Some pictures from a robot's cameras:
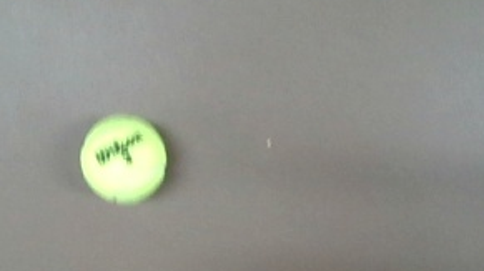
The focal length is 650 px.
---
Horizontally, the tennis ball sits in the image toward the left.
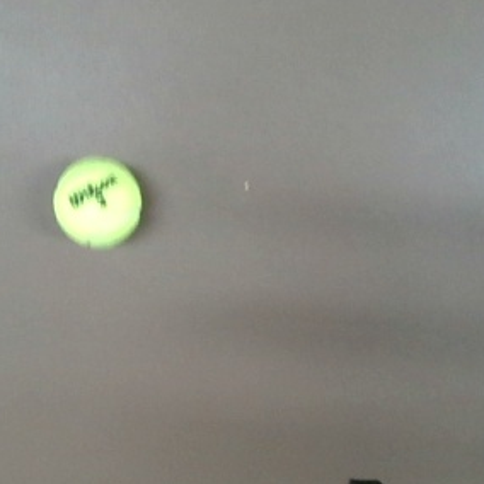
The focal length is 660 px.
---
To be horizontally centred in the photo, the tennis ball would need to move right.
